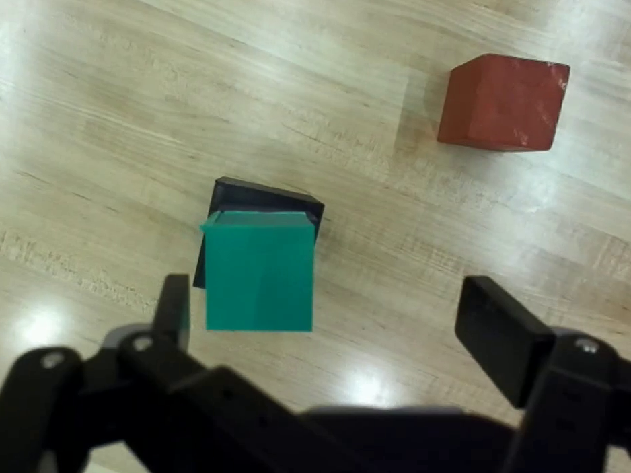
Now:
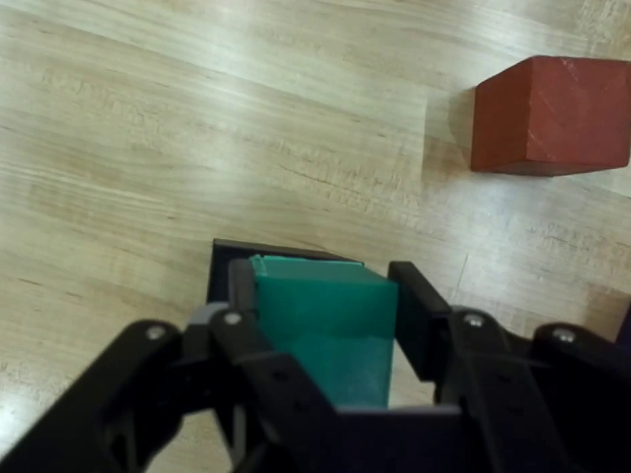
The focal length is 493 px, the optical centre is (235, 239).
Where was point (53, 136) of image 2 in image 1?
[105, 84]
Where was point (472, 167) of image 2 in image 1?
[438, 138]
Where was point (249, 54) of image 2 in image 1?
[265, 28]
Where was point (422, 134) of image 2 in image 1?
[400, 107]
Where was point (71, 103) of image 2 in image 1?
[121, 58]
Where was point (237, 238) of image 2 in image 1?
[240, 178]
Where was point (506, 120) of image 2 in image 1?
[461, 103]
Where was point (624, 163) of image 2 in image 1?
[547, 148]
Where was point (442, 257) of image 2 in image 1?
[403, 209]
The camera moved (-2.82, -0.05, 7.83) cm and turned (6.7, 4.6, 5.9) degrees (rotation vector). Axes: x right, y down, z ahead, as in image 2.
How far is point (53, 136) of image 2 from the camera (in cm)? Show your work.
Match in image 1: (105, 84)
Lens distortion: small
Corrected for the turn = (105, 84) rotated by (-6.7, -4.6, -5.9) degrees = (54, 158)
Disparity in y = 158 - 136 = 22 px
Pixels from centre = 158 - 239 = -81 px
Depth = (focal length * move down - pixels from centre * move ahead) / disparity = (493 * (-0.05) - (-81) * 7.83) / 22 = (-24.65 - (-634.23)) / 22 = 609.58 / 22 = 27.7 cm
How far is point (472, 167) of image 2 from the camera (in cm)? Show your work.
Match in image 1: (438, 138)
Lens distortion: small
Corrected for the turn = (438, 138) rotated by (-6.7, -4.6, -5.9) degrees = (382, 182)
Disparity in x = 382 - 472 = -90 px
Pixels from centre = 382 - 235 = 147 px
Depth = (focal length * move right - pixels from centre * move ahead) / disparity = (493 * (-2.82) - 147 * 7.83) / (-90) = (-1390.26 - 1151.01) / (-90) = -2541.27 / (-90) = 28.2 cm
